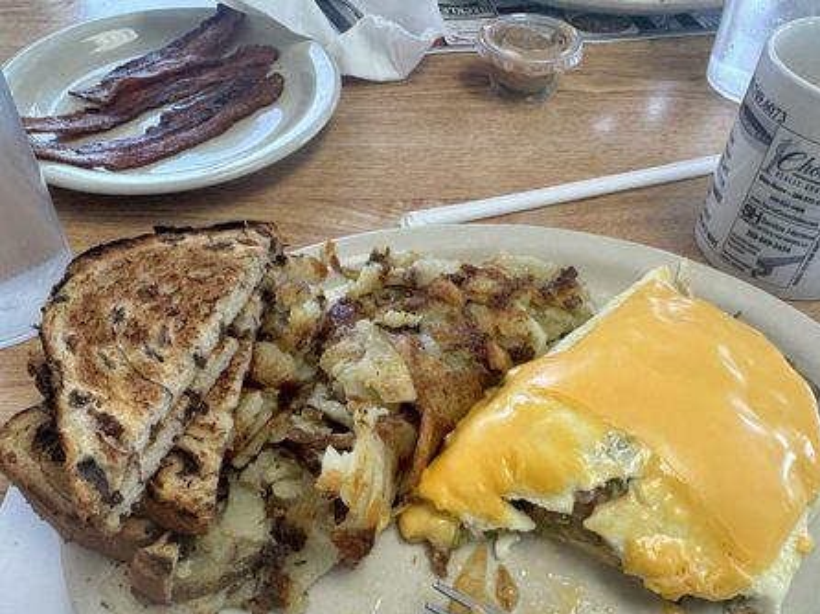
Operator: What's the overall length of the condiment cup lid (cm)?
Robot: ~5.8 cm
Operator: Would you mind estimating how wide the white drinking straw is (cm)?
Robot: ~0.7 cm
